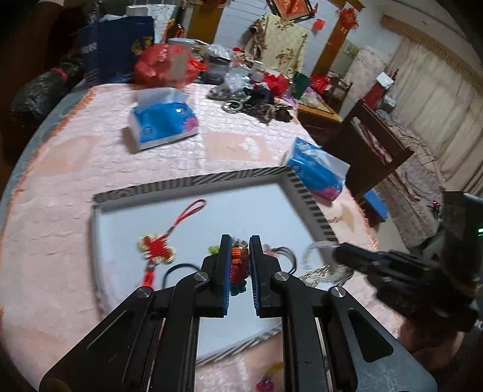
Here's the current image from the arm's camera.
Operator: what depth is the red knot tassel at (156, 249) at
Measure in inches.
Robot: 8.3
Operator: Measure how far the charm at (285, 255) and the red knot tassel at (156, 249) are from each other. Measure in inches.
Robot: 7.2
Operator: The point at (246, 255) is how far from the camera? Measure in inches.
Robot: 4.6
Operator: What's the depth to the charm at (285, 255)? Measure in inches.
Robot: 10.4
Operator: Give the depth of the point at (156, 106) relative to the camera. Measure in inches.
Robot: 11.5
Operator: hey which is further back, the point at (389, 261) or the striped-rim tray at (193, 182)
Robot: striped-rim tray at (193, 182)
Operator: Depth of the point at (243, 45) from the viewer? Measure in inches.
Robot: 78.7
